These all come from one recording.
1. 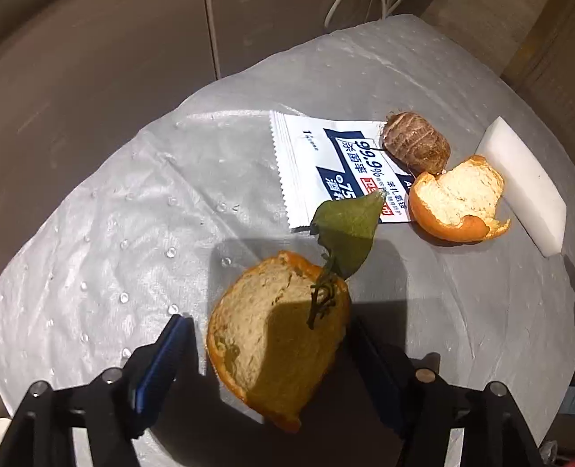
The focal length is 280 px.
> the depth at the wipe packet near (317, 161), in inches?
It's about 5.3 inches away.
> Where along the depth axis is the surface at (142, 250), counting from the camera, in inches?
Looks like 4.9 inches.
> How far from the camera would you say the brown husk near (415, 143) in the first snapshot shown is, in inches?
About 5.1 inches from the camera.
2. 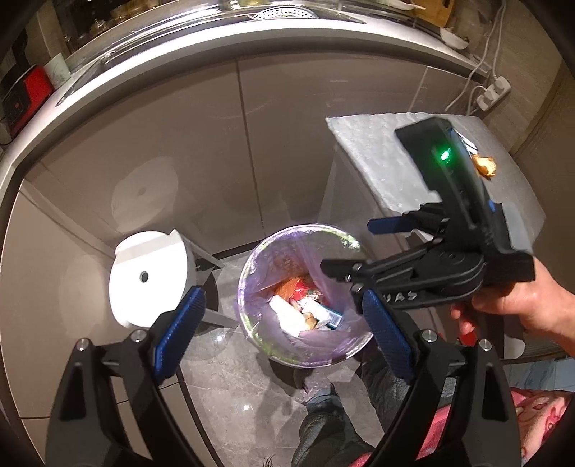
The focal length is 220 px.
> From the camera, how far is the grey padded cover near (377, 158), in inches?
12.0 inches, roughly.
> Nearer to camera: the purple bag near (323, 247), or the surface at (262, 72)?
That's the surface at (262, 72).
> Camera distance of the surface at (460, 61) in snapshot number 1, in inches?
Around 8.8 inches.
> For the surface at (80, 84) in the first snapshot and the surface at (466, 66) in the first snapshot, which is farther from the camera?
Farther: the surface at (466, 66) in the first snapshot
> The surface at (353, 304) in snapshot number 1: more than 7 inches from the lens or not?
no
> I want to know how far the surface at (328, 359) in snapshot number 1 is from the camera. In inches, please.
It's about 3.8 inches away.
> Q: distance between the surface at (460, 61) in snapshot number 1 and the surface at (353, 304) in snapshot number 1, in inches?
It's about 12.1 inches.
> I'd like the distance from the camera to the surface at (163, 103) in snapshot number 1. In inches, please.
Its depth is about 9.3 inches.
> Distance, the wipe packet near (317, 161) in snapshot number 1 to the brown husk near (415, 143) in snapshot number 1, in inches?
Close to 2.2 inches.
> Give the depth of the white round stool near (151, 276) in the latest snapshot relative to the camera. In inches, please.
Around 20.0 inches.
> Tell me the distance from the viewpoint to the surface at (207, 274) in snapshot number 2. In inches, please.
Looks like 37.7 inches.
